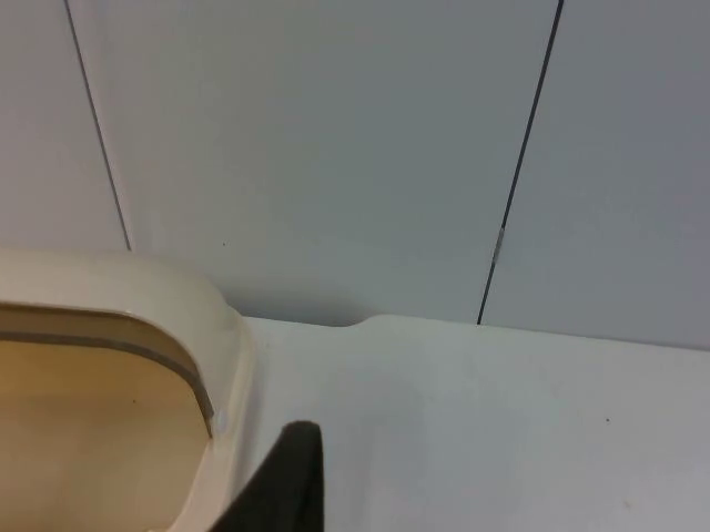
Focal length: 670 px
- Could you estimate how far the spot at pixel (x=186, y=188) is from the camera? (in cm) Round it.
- The camera is 68 cm from the spot at pixel (x=186, y=188).
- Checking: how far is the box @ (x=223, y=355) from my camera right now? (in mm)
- About 501 mm.
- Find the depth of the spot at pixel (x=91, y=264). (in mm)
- Somewhere near 451 mm.
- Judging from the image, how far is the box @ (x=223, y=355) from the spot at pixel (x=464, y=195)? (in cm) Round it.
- It comes to 28 cm.
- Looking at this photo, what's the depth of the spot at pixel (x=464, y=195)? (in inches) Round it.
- 25 in or so.
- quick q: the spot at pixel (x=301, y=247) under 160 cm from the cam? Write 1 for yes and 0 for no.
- 1
